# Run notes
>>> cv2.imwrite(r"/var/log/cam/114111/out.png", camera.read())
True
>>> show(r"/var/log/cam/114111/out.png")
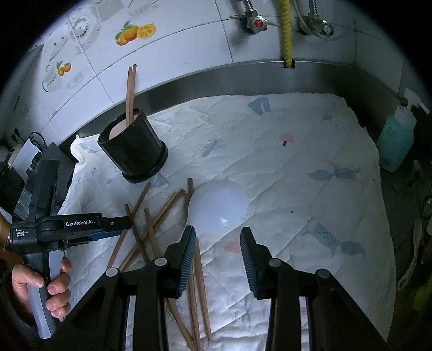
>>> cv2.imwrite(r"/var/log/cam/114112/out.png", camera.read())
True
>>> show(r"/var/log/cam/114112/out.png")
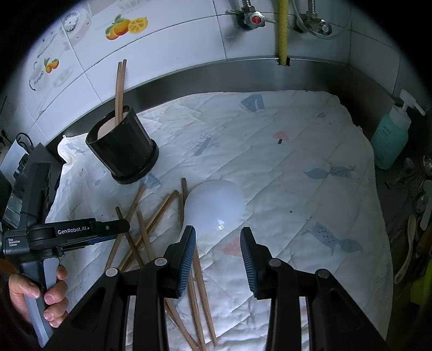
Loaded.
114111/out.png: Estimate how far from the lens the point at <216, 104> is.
33.0 cm
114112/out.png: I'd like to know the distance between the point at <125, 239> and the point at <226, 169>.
19.3 cm
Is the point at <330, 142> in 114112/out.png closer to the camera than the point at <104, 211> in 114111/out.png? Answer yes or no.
yes
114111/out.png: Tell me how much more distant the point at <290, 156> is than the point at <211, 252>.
5.4 cm
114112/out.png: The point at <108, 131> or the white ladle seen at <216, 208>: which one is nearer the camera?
the white ladle seen at <216, 208>
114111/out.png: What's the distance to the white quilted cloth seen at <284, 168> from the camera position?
23.8 cm
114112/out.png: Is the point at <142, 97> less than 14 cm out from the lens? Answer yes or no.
no
